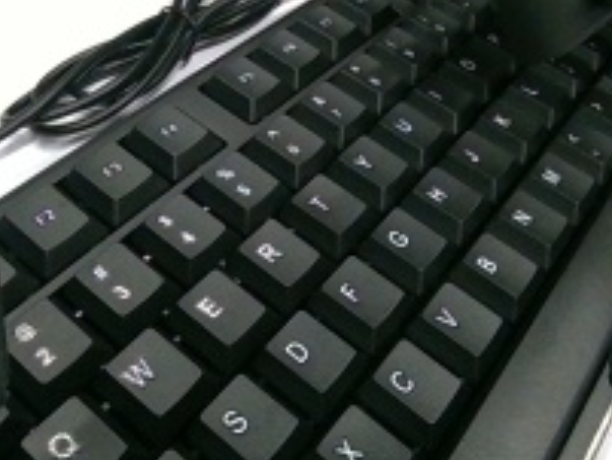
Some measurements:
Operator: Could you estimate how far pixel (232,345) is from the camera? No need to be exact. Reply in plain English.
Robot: From the lens, pixel (232,345) is about 128 mm away.
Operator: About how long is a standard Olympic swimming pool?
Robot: A standard Olympic swimming pool is 50 metres long.
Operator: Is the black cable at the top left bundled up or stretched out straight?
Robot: The cable is bundled up in loops.
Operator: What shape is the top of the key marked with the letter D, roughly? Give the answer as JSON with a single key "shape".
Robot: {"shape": "square"}
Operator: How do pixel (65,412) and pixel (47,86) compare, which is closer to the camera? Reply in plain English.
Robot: Between pixel (65,412) and pixel (47,86), the one that comes first in depth is pixel (65,412).
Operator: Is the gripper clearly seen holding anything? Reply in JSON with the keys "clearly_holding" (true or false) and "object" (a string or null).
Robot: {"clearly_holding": false, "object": null}
